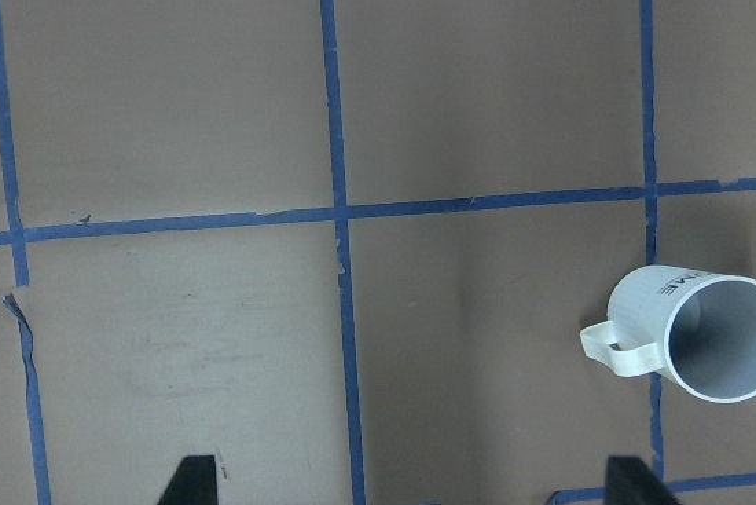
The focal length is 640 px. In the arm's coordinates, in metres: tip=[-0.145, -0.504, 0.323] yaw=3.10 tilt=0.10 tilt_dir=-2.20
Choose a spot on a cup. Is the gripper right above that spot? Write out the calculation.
Cup: pixel (712, 330)
Going straight down, the gripper lands at: (353, 307)
Gap right in the picture ≈ 0.263 m
Gap up in the picture ≈ -0.020 m
Picture right, in the arm's axes = (cos(yaw), sin(yaw)) = (cos(3.10), sin(3.10)) = (-0.999, 0.042)
Picture up, in the arm's axes = (-sin(yaw), cos(yaw)) = (-0.042, -0.999)
Move = gap right * picture right + gap up * picture up = 0.263 * (-0.999, 0.042) + (-0.020) * (-0.042, -0.999) = (-0.262, 0.031) m
New position = tip + move = (-0.145, -0.504) + (-0.262, 0.031) = (-0.407, -0.473) m
Distance to move = sqrt((-0.262)^2 + 0.031^2) = 0.264 m
Lined up (within 0.02 m)? 0.264 >= 0.02, so no
